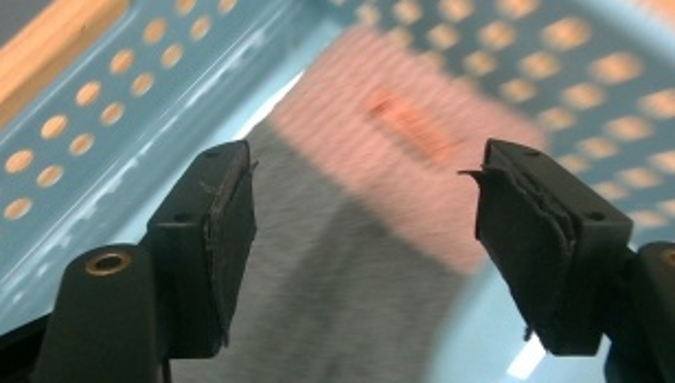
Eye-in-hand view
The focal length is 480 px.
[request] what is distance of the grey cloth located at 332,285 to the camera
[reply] 15.6 cm
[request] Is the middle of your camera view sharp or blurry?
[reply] Blurry
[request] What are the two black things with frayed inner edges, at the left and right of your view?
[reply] They are the fingers of my gripper.
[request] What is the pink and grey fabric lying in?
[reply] A blue basket
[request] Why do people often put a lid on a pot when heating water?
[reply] A lid keeps heat in, so the water boils sooner.
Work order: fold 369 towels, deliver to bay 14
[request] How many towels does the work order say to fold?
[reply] 369 towels
